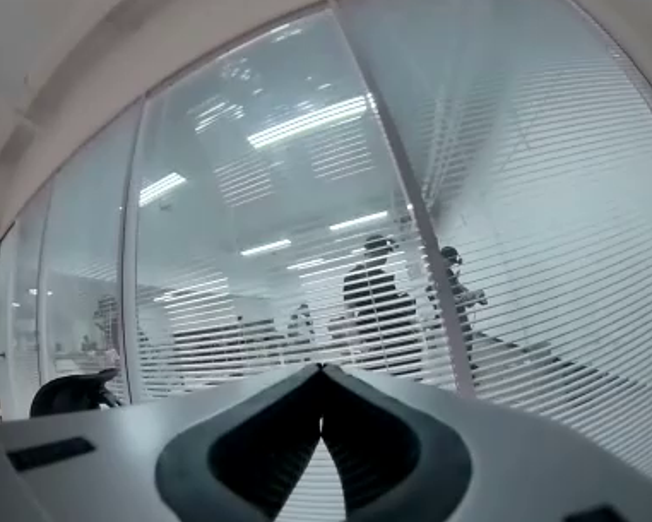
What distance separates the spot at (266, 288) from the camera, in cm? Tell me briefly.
The z-distance from the camera to the spot at (266, 288) is 69.4 centimeters.
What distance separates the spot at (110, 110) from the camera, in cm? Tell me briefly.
The z-distance from the camera to the spot at (110, 110) is 114.9 centimeters.
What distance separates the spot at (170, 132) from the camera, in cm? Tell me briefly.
The z-distance from the camera to the spot at (170, 132) is 93.8 centimeters.
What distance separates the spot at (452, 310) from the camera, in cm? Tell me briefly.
The z-distance from the camera to the spot at (452, 310) is 55.8 centimeters.
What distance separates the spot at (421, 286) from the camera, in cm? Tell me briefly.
The z-distance from the camera to the spot at (421, 286) is 59.0 centimeters.
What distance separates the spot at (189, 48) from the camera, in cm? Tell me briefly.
The z-distance from the camera to the spot at (189, 48) is 101.3 centimeters.
